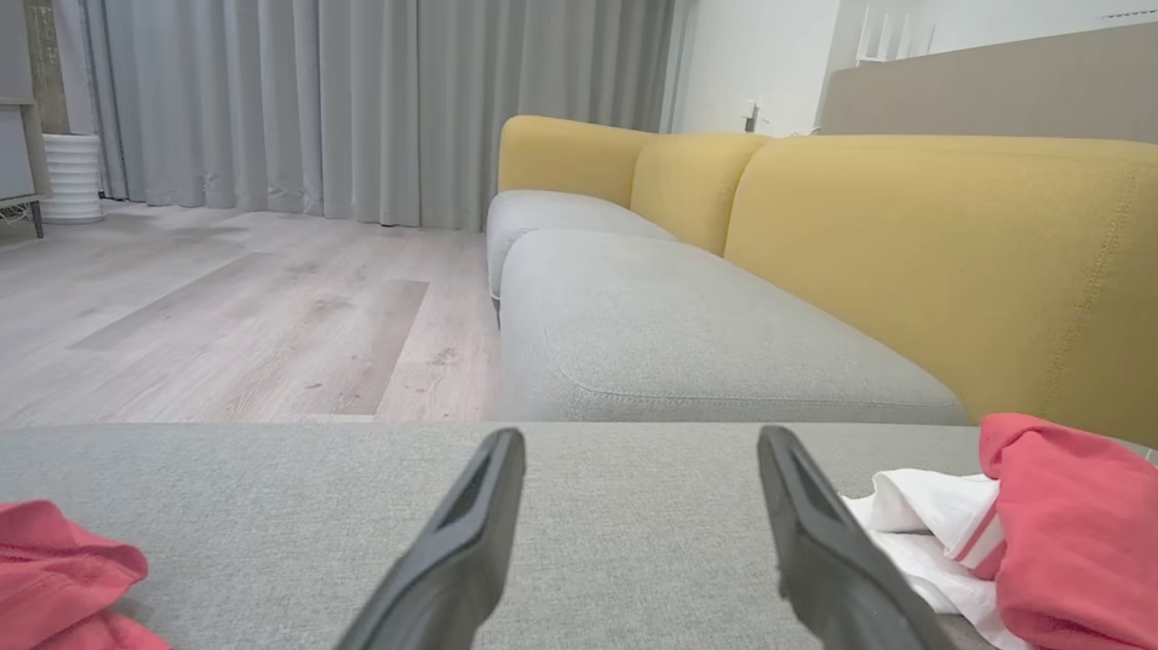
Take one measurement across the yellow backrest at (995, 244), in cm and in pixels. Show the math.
Real span: about 38.3 cm
Opposite edges: (968, 405), (1014, 138)
Span in pixels = sqrt((1014 - 968)^2 + (405 - 138)^2) = 271 px
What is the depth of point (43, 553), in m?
0.200
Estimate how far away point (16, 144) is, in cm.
194.0
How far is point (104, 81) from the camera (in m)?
2.766
